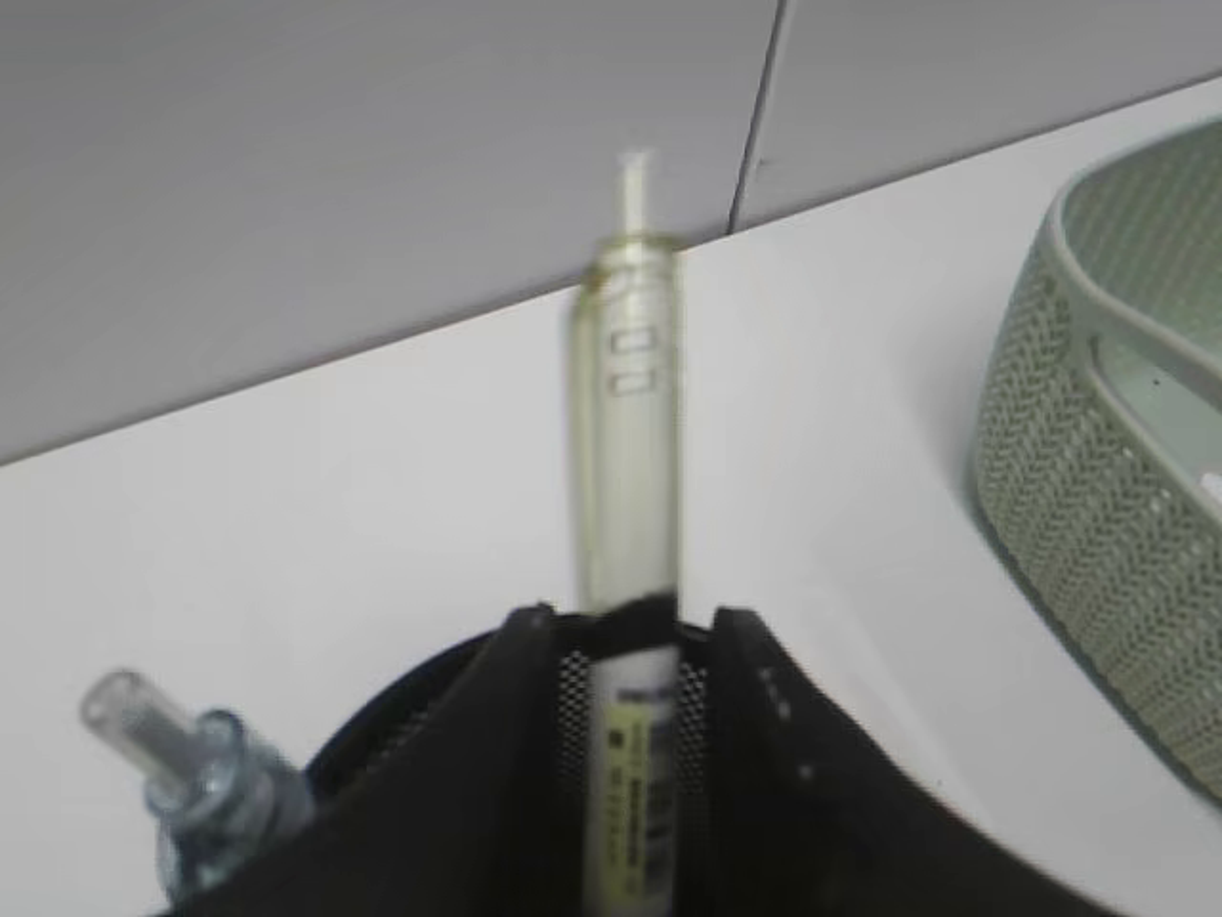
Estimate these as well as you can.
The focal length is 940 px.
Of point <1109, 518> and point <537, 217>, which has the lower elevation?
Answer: Point <537, 217>
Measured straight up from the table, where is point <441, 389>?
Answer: 0.0 cm
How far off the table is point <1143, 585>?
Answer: 4.0 cm
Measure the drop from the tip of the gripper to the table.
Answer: 9.5 cm
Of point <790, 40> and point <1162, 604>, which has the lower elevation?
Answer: Point <1162, 604>
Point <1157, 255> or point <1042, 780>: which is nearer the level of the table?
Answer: Point <1042, 780>
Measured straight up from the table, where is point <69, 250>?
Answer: 5.3 cm
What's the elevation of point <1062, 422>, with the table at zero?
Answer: 5.5 cm
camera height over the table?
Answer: 21.0 cm
